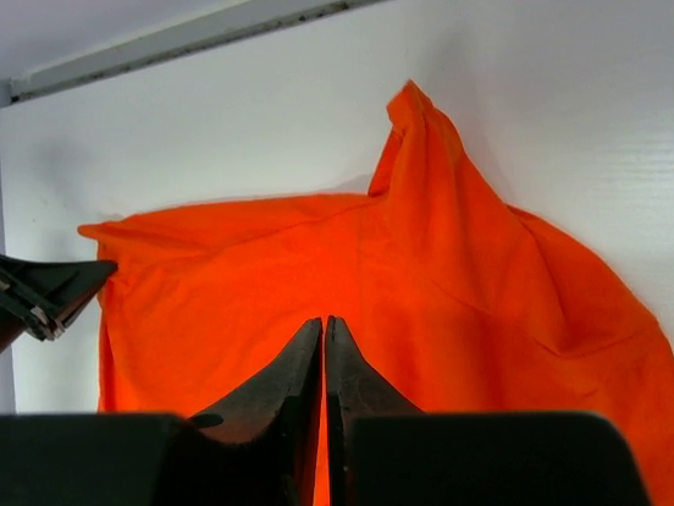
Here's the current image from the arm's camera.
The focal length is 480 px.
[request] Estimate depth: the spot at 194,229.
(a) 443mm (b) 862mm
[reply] (a) 443mm
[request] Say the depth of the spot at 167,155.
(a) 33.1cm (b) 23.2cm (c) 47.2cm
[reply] (c) 47.2cm
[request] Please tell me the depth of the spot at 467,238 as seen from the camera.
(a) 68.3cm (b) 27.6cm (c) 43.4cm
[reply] (b) 27.6cm
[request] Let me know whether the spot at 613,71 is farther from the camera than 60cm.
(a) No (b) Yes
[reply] (a) No
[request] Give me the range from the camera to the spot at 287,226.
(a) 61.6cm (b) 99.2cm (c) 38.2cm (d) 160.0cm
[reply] (c) 38.2cm
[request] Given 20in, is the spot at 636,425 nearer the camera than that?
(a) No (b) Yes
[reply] (b) Yes
